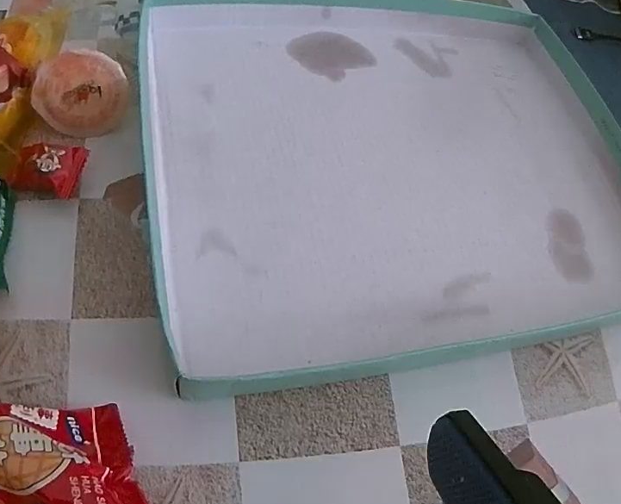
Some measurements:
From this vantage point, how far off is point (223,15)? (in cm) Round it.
It's about 30 centimeters away.
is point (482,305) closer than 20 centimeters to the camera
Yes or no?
no
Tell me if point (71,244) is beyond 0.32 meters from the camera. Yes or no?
no
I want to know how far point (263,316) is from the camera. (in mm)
The camera is 223 millimeters from point (263,316).
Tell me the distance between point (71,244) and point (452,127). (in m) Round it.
0.22 meters or so.
